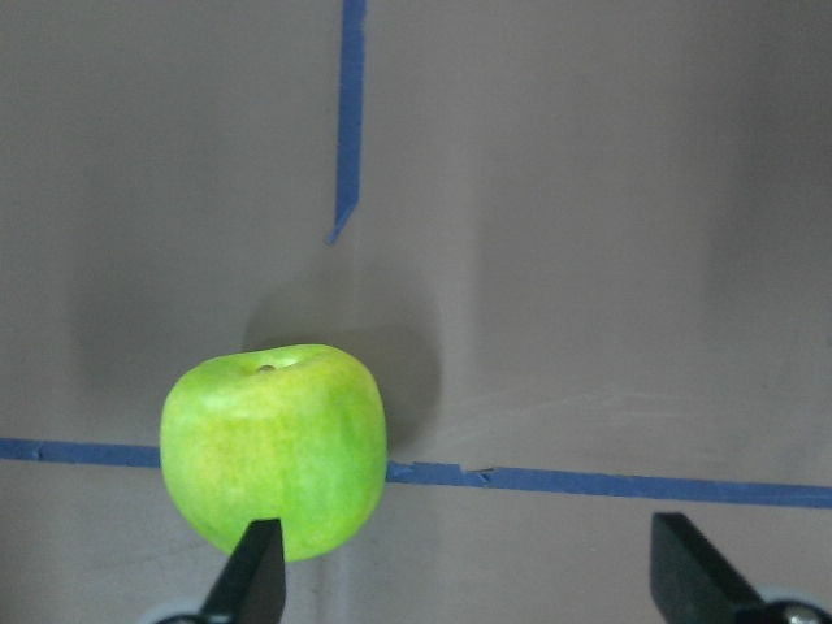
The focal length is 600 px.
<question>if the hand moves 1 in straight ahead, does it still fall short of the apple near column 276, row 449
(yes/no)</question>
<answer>Yes</answer>
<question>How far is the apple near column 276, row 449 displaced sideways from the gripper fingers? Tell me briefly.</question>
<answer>2.3 in left or so.</answer>
